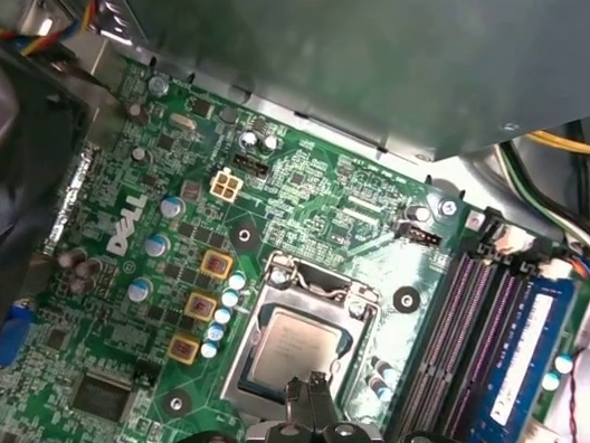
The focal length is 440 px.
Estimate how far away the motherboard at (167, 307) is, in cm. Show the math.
Physical size: about 16.1 cm
Edges: (40, 255), (397, 403)
Size in pixels = sqrt((397 - 40)^2 + (403 - 255)^2) = 386 px
Depth = focal length * physical size / size in pixels = 440 * 16.1 / 386 = 18.4 cm
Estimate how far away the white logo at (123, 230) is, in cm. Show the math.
Physical size: about 2.4 cm
Edges: (114, 253), (137, 198)
Size in pixels = sqrt((137 - 114)^2 + (253 - 198)^2) = 60 px
Depth = focal length * physical size / size in pixels = 440 * 2.4 / 60 = 17.6 cm
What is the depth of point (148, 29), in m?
0.167
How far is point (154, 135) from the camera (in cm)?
18.3
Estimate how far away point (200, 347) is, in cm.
18.1
